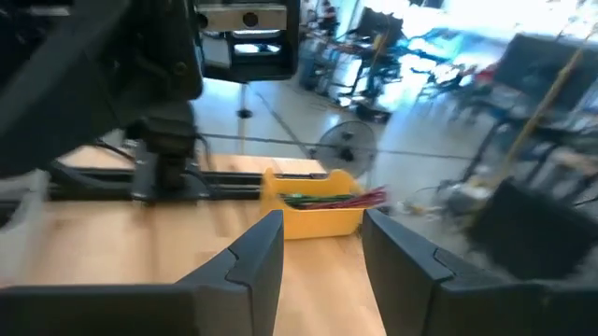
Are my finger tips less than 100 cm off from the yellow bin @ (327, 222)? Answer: yep
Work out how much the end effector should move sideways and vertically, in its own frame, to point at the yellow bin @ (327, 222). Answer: 4.5 cm right, 22.6 cm down
